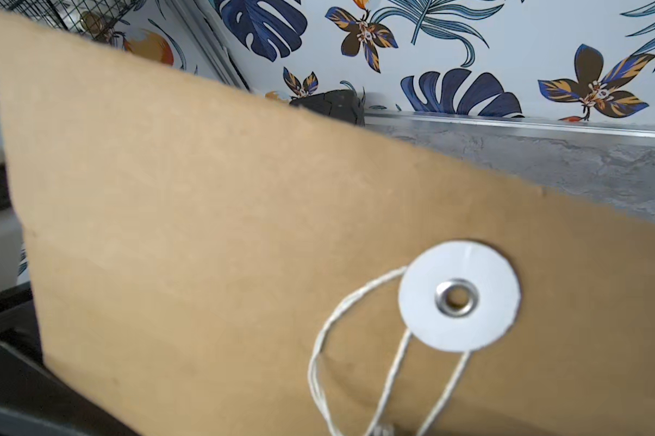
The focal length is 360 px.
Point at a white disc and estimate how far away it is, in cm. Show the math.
Location: (460, 265)
Edges: (398, 296), (519, 296)
Apparent span = 519 - 398 = 121 px
Real span ≈ 2.4 cm
Distance = focal length × real span / apparent span = 360 × 2.4 / 121 = 7.1 cm
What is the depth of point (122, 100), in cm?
7.5
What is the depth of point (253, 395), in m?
0.101
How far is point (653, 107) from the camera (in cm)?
48.9
